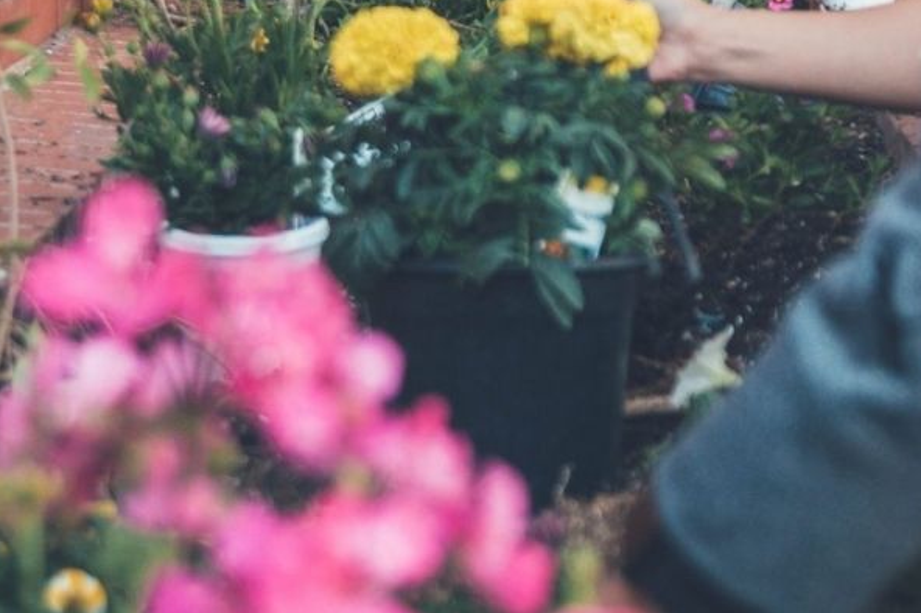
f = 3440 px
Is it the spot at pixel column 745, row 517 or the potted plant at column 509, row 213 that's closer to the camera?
It's the spot at pixel column 745, row 517.
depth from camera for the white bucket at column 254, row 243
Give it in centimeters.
I'd say 272 centimetres.
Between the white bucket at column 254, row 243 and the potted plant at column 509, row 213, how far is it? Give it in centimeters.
The distance is about 21 centimetres.
